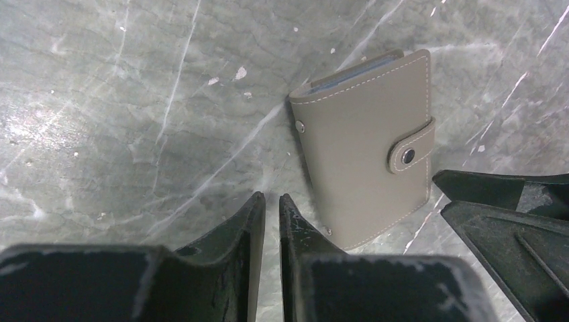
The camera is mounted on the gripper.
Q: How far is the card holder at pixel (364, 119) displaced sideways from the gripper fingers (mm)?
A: Right: 46mm.
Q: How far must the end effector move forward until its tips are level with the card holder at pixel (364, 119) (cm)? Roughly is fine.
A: Approx. 3cm.
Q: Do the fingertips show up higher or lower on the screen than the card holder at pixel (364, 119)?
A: Lower.
